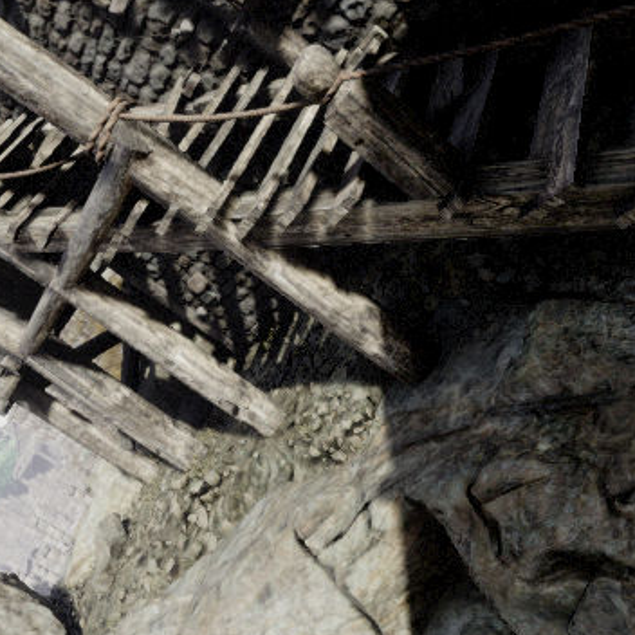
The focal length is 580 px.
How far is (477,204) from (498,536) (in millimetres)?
2006

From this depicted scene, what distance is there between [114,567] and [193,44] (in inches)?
312

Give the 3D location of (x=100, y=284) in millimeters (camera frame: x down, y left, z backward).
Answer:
(-365, 2398, -6035)

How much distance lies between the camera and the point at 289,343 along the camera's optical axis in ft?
26.9

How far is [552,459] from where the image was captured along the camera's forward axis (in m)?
3.58

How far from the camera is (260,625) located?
17.3ft

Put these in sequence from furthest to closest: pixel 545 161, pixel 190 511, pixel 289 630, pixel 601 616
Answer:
1. pixel 190 511
2. pixel 289 630
3. pixel 545 161
4. pixel 601 616

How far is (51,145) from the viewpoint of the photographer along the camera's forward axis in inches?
251

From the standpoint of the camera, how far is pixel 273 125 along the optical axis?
6282mm

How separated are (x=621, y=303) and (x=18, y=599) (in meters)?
9.85

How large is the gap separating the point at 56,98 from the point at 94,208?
1002mm

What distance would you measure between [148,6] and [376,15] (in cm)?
233

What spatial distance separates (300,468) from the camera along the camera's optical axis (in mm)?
6171

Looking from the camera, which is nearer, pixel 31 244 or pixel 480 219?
pixel 480 219

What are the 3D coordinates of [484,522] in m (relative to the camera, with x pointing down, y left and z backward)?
(1.26, -1.00, -3.77)

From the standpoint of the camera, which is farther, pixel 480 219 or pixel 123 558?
pixel 123 558

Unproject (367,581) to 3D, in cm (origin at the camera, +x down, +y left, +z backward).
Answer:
(195, -33, -437)

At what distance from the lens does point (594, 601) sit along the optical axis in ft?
10.1

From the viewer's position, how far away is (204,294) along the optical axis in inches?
352

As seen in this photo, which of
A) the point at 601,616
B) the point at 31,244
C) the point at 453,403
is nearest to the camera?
the point at 601,616

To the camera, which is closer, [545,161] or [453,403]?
[545,161]

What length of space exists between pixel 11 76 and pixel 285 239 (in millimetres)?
2334

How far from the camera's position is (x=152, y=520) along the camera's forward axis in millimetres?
8868
